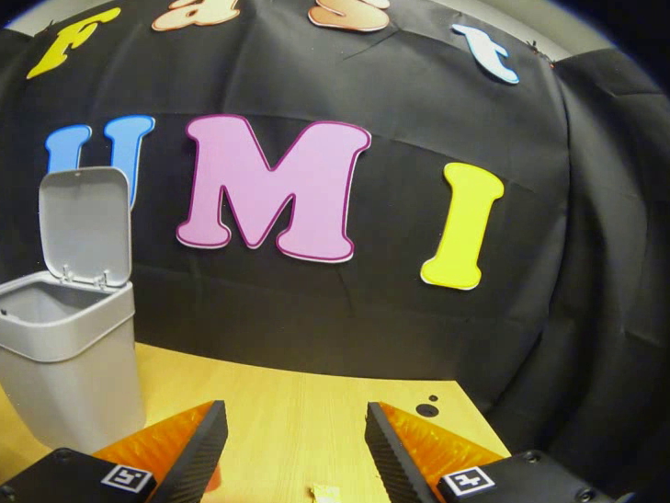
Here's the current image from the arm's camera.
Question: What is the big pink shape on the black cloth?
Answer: It is a cut-out letter M.

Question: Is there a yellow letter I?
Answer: Yes, there is.

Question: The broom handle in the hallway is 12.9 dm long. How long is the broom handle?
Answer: 12.9 dm

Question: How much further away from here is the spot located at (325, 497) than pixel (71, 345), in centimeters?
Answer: 8.7

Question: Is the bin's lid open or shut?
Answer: Open.

